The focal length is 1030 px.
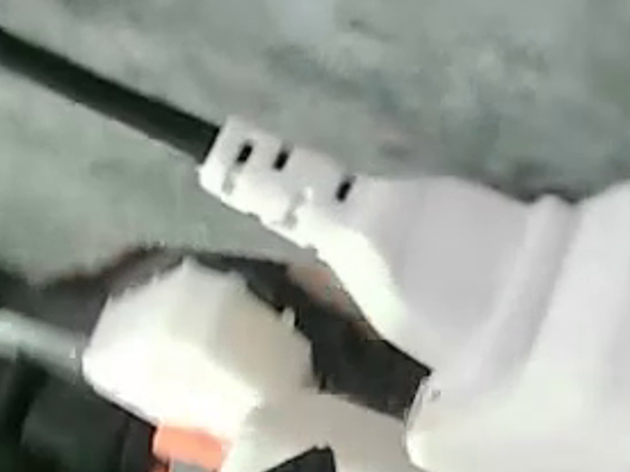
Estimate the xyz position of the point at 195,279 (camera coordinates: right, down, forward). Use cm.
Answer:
(-2.0, 0.7, 17.8)

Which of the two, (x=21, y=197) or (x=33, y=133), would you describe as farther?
(x=21, y=197)

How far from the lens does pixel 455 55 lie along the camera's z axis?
0.096m

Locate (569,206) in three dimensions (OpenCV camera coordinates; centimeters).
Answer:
(2.8, -0.3, 11.5)

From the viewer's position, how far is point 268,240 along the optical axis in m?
0.155

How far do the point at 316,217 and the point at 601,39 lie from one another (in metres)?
0.045

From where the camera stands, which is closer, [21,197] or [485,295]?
[485,295]

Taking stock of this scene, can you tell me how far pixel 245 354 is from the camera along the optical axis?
18.1cm

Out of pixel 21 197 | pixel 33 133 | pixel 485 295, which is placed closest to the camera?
pixel 485 295

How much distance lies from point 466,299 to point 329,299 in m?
0.057

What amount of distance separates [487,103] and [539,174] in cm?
1.3

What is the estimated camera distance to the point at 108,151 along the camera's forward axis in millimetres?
146

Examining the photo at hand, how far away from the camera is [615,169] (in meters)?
0.104

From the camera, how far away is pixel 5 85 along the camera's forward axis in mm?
137

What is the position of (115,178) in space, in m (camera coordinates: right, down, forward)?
(-0.029, -0.008, 0.154)

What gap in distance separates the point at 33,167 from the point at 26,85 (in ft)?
0.091

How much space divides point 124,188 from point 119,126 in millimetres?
21

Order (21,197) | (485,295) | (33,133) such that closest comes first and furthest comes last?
(485,295), (33,133), (21,197)

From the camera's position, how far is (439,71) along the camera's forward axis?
0.326 feet

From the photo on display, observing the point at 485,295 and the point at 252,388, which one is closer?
the point at 485,295

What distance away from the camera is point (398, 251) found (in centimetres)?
12.0

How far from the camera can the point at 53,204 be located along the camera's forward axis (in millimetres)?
172
